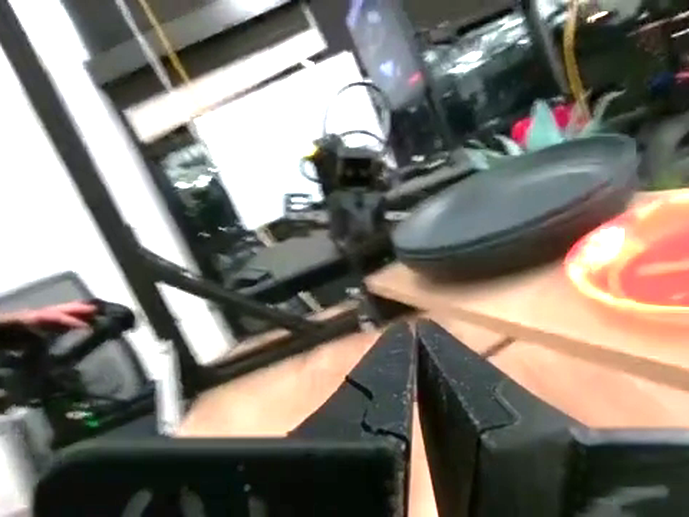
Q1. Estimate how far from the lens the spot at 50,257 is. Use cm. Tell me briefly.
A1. Depth: 260 centimetres.

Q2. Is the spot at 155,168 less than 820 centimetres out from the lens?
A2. Yes.

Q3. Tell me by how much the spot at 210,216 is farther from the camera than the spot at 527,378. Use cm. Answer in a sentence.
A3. The spot at 210,216 is farther by 328 centimetres.

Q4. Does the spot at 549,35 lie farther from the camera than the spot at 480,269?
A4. Yes.

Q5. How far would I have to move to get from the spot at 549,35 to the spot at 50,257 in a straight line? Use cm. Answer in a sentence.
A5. My estimate is 348 centimetres.

